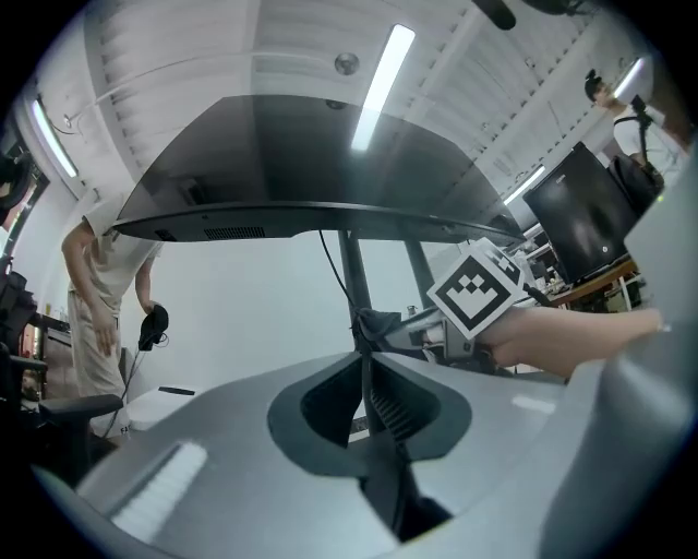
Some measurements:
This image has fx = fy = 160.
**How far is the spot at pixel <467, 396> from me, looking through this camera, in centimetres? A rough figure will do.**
Approximately 5 cm.

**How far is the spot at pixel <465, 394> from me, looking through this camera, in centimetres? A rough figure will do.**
Approximately 5 cm.

